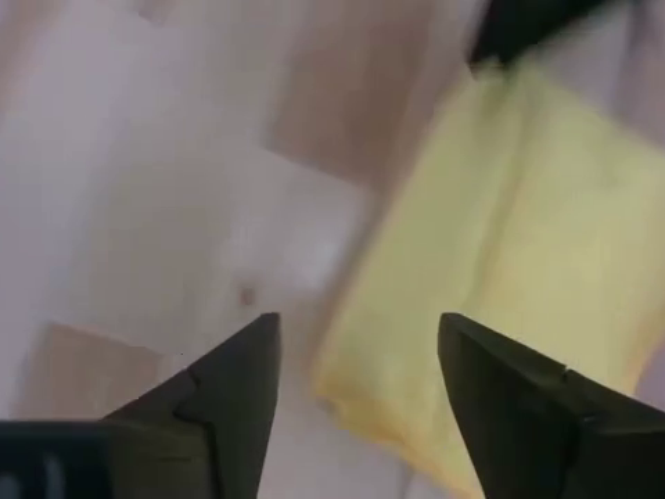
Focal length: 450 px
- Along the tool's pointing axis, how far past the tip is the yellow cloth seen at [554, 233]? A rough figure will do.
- 7 cm
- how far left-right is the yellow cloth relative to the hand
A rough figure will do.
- 8 cm right
